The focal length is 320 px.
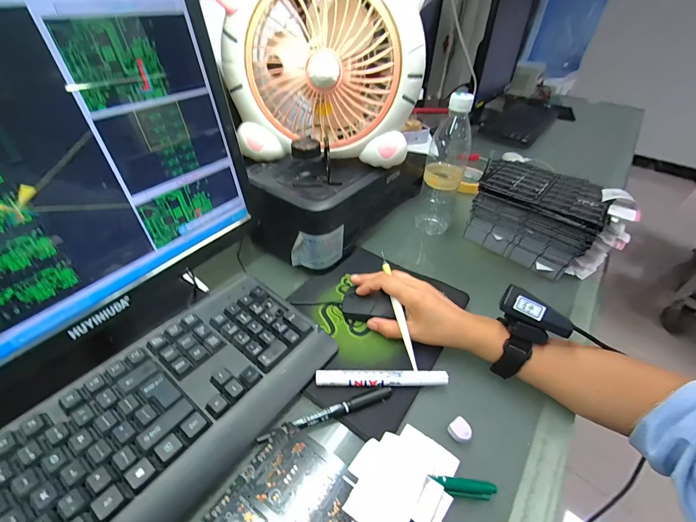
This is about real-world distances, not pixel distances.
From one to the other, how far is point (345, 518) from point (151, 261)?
307 millimetres

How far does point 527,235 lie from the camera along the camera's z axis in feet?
1.687

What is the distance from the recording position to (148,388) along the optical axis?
0.306m

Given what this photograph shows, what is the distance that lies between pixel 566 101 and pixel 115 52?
227.9 cm

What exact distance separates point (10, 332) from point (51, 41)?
0.237m

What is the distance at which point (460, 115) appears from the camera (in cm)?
47.3

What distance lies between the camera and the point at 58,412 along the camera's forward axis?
28.6 centimetres

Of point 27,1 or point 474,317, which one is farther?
point 474,317

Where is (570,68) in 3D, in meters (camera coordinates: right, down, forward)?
(1.164, -1.006, 1.692)

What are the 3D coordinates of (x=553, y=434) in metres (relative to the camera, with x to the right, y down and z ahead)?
(0.213, 0.179, 0.335)

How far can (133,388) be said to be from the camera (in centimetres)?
30.5

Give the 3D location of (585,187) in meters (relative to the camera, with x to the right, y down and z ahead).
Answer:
(0.388, -0.121, 0.530)

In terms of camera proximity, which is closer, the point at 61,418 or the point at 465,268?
the point at 61,418

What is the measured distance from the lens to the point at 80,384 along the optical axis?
303 mm

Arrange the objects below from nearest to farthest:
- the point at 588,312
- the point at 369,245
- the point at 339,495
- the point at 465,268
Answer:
the point at 339,495 → the point at 588,312 → the point at 465,268 → the point at 369,245

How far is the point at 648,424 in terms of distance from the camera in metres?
0.299

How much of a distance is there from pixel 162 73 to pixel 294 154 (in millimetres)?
160

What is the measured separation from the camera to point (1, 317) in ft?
0.875

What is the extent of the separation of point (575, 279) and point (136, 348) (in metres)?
0.614

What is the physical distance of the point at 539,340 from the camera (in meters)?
0.347

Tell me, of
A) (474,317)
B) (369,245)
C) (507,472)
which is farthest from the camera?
(369,245)

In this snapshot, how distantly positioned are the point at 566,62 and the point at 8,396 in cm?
227.8

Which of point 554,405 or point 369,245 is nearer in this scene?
point 554,405
